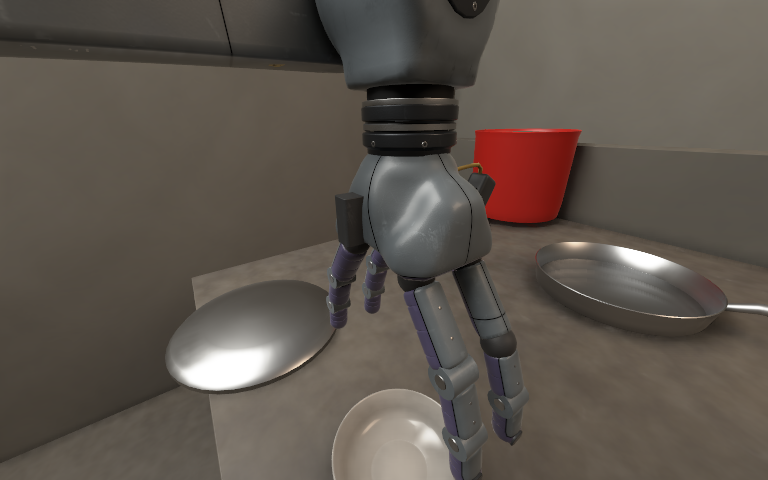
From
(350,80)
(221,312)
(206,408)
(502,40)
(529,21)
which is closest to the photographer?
(350,80)

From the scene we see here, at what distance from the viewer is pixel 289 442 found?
34.3 cm

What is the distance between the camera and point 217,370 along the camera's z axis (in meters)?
0.419

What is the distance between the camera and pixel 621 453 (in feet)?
1.067

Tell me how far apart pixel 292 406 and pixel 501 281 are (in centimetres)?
51.7

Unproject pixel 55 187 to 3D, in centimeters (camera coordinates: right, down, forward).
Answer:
(-105.9, -16.9, 90.3)

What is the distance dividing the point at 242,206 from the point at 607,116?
160.6cm

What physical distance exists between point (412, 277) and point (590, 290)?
65.3 cm

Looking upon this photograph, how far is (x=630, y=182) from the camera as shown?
0.891m

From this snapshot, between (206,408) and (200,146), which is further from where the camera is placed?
(206,408)

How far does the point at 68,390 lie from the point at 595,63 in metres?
2.480

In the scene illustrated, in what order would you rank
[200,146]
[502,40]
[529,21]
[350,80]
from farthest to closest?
1. [502,40]
2. [529,21]
3. [200,146]
4. [350,80]

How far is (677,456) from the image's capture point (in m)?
0.321

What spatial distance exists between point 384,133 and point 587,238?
0.997 m

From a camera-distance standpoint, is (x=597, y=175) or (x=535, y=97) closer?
(x=597, y=175)

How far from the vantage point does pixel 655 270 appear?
67.2 centimetres

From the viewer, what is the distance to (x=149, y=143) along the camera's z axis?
1.001 meters

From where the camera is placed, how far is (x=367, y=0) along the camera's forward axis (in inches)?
5.11

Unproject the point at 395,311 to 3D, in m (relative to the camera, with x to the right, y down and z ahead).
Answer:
(0.024, 0.147, 0.575)

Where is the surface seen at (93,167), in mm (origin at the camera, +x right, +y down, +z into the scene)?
(-973, -243, 939)

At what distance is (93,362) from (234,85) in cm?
122.2

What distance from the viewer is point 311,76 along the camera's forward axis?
124.1 cm

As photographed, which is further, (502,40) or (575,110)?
(502,40)
